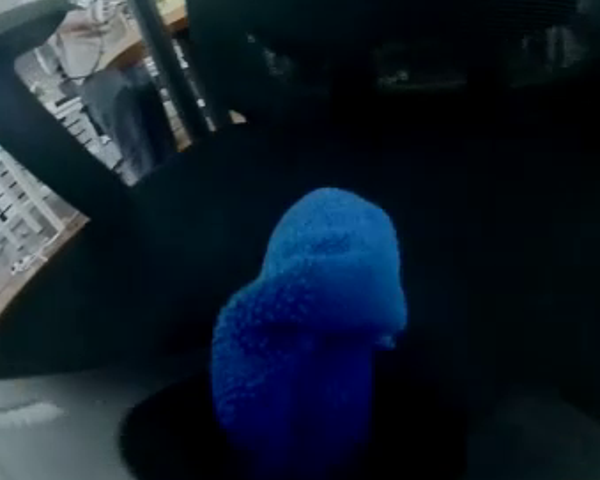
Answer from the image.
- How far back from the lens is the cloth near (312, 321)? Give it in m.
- 0.061 metres
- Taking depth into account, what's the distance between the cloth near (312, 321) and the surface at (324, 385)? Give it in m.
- 0.020 metres
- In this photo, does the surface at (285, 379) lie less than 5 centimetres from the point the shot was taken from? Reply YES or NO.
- NO
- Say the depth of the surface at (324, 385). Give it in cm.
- 6.7 centimetres
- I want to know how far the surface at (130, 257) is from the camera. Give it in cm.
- 19.2 centimetres
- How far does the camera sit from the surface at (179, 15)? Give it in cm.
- 40.7 centimetres
